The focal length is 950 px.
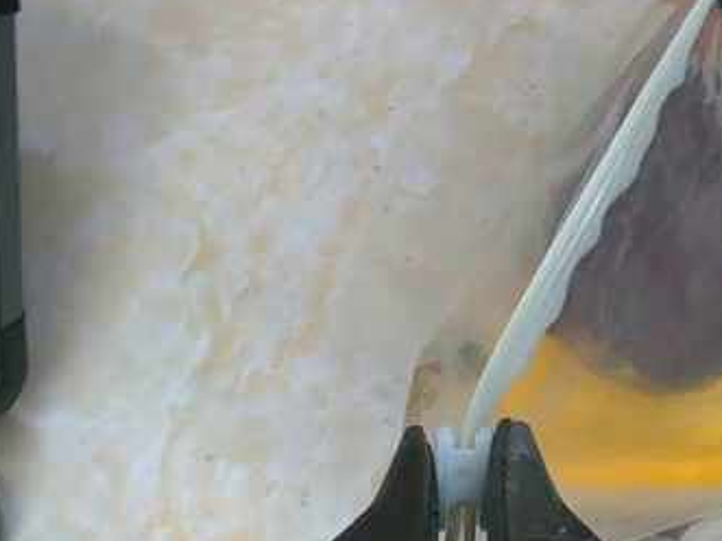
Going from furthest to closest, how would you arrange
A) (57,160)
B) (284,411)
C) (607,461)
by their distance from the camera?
(57,160)
(284,411)
(607,461)

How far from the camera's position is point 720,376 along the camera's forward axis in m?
0.233

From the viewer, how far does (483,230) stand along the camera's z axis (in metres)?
0.399

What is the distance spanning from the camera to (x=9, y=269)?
1.180 ft

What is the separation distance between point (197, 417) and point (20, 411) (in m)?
0.081

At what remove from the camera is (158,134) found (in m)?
0.450

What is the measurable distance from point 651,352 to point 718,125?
5.7 cm

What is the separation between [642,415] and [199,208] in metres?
0.256

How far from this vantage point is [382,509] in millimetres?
107

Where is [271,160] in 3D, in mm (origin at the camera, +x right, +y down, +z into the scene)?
(-38, -49, 433)

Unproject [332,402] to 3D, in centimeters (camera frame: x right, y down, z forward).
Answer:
(-1.1, 5.5, 39.3)

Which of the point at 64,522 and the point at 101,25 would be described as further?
the point at 101,25

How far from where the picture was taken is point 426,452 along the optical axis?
12.8 cm

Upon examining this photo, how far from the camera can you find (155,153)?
44.8cm

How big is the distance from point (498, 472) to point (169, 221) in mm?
333

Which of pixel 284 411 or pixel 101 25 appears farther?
pixel 101 25

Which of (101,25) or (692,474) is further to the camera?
(101,25)

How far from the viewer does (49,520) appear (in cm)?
40.7

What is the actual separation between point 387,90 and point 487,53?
0.048 metres

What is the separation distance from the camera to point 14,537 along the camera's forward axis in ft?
1.340

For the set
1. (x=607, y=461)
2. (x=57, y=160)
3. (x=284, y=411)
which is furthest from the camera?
(x=57, y=160)

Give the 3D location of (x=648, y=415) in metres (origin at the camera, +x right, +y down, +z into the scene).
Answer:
(0.073, 0.037, 0.231)

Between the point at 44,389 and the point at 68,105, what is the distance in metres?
0.135
